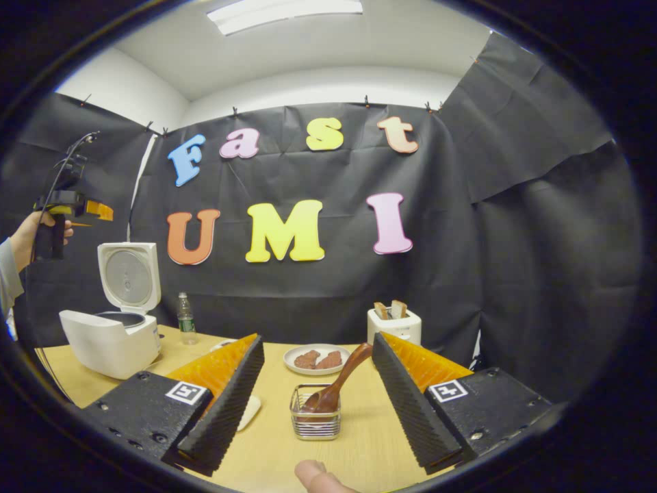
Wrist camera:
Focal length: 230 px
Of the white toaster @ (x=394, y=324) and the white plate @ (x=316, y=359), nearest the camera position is the white toaster.
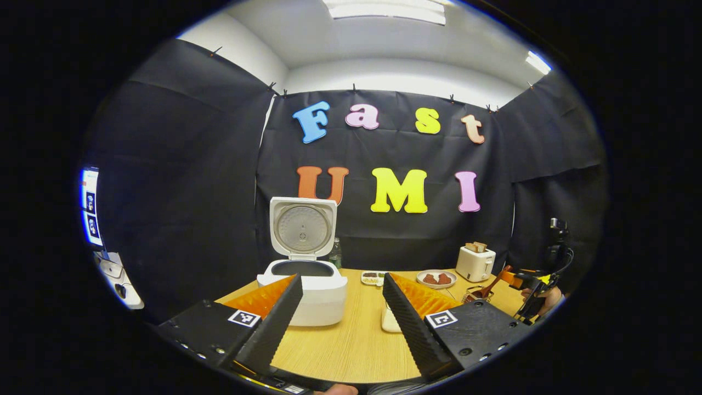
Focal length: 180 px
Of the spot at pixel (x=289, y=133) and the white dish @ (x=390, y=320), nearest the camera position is the white dish @ (x=390, y=320).
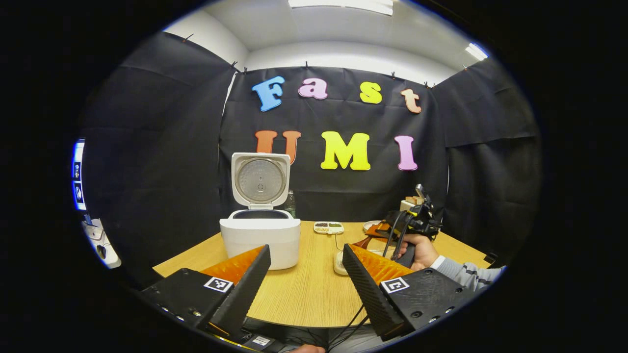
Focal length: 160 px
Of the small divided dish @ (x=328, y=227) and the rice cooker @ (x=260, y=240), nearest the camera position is the rice cooker.
